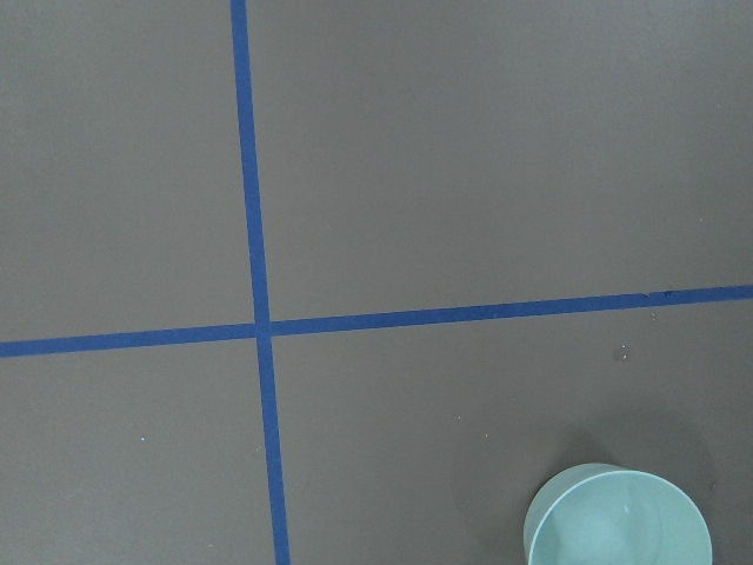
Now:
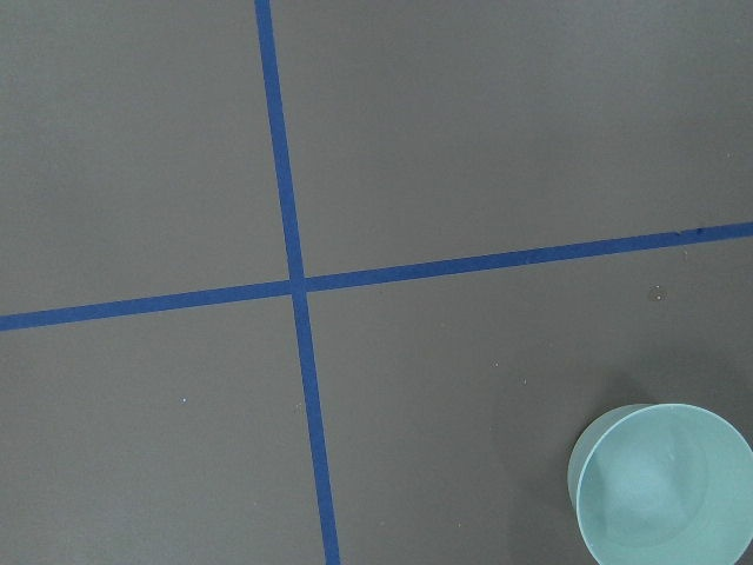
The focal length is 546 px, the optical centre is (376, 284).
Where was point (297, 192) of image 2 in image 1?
[266, 235]
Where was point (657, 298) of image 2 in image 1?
[622, 358]
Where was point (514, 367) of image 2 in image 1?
[477, 421]
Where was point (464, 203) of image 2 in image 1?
[435, 254]
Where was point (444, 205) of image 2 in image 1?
[414, 255]
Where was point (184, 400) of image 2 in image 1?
[142, 439]
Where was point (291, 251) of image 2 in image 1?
[258, 294]
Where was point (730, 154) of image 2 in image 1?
[703, 218]
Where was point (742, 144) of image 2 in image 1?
[716, 208]
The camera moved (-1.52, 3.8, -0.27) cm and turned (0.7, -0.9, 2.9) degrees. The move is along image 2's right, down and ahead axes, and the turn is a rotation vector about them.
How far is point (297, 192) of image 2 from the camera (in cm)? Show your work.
Same point in image 1: (266, 235)
Lens distortion: small
Corrected for the turn = (266, 235) rotated by (-0.7, 0.9, -2.9) degrees = (273, 247)
Parallax in y = 247 − 192 = 55 px
Pixels from centre = 247 − 284 = -37 px
Depth = (focal length × move down − pixels from centre × move ahead) / parallax = (546 × 3.8 − (-37) × (-0.27)) / 55 = (2074.8 − 9.99) / 55 = 2064.81 / 55 = 37.5 cm
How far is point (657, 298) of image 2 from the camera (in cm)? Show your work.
Same point in image 1: (622, 358)
Lens distortion: small
Corrected for the turn = (622, 358) rotated by (-0.7, 0.9, -2.9) degrees = (636, 352)
Parallax in y = 352 − 298 = 54 px
Pixels from centre = 352 − 284 = 68 px
Depth = (focal length × move down − pixels from centre × move ahead) / parallax = (546 × 3.8 − 68 × (-0.27)) / 54 = (2074.8 − (-18.36)) / 54 = 2093.16 / 54 = 38.8 cm
